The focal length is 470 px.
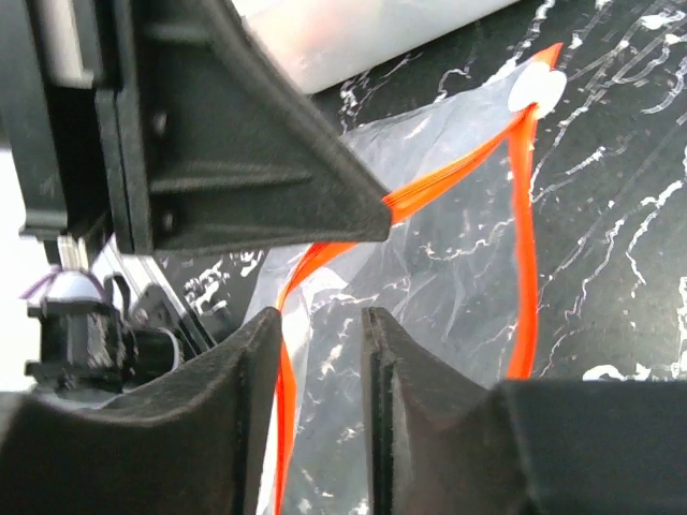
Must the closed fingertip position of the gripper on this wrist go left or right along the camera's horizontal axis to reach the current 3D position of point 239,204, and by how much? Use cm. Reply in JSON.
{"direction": "left", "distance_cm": 2.5}

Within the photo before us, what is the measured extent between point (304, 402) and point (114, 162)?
1.010 ft

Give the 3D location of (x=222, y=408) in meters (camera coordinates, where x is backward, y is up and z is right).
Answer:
(-0.080, -0.026, -0.021)

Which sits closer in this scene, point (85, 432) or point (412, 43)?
point (85, 432)

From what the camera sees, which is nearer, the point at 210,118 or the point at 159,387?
the point at 159,387

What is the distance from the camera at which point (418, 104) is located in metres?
0.395

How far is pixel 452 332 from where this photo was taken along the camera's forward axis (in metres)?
0.333

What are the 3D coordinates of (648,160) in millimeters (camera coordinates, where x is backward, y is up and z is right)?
(-287, 60, 190)

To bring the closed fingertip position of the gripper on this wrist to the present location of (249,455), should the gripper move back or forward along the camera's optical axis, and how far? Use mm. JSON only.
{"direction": "back", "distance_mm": 50}

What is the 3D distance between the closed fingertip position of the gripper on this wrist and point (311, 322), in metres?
0.260

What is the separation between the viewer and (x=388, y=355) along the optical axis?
0.336ft

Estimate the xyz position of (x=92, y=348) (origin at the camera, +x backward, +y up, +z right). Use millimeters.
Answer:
(-384, -75, -208)

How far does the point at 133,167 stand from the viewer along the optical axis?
4.86 inches

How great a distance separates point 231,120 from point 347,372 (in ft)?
0.908

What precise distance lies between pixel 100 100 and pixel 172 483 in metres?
0.095

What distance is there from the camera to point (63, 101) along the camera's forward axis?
0.110 metres

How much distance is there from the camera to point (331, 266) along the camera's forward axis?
407 mm

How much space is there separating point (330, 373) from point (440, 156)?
0.198 metres

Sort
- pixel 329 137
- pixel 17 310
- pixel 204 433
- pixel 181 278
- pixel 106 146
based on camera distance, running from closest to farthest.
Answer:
pixel 204 433 < pixel 106 146 < pixel 329 137 < pixel 17 310 < pixel 181 278

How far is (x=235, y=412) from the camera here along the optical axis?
88 millimetres

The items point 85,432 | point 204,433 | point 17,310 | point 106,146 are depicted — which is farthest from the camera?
point 17,310

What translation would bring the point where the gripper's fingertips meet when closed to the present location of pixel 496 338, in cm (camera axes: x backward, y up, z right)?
(-16.5, -3.6, 11.1)

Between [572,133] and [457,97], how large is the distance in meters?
0.097

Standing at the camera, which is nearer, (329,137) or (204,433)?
(204,433)

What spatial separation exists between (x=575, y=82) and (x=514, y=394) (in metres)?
0.352

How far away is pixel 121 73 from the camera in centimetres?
11.2

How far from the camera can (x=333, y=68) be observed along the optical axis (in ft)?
1.367
